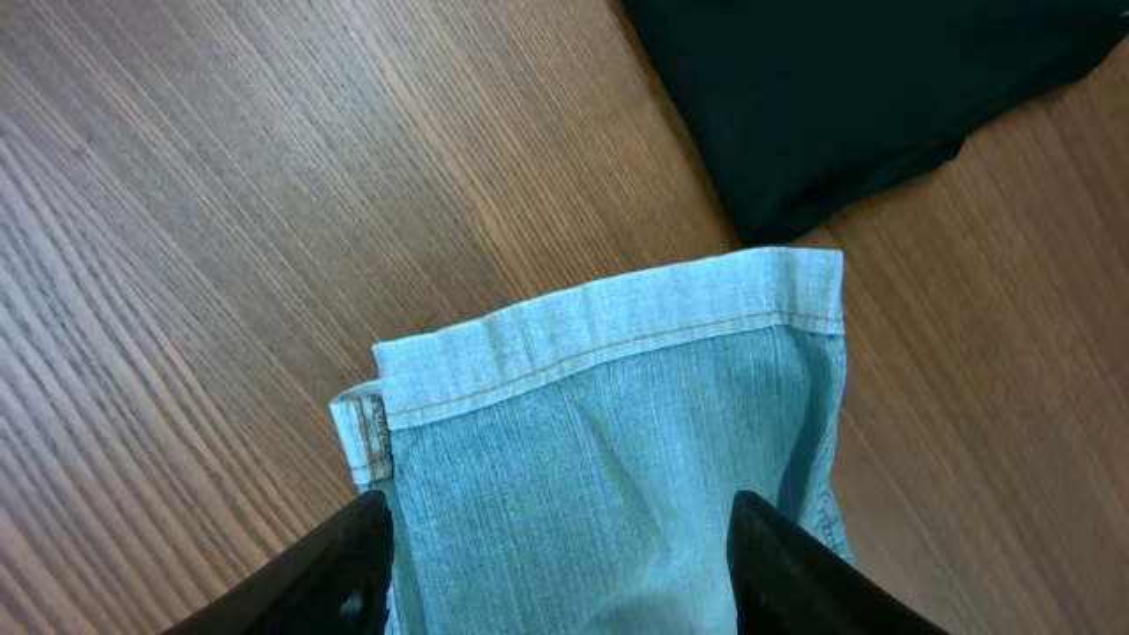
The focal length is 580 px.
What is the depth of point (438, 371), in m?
0.22
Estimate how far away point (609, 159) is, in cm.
25.2
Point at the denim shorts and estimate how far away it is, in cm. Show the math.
Position in the image: (567, 424)
Edge pixels: (346, 456), (835, 437)
Size in the image = sqrt((835 - 346)^2 + (456 - 437)^2) = 489 px
Actual size ≈ 21.1 cm
Distance = focal length * actual size / size in the image = 580 * 21.1 / 489 = 25.0 cm
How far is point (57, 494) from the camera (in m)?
0.21
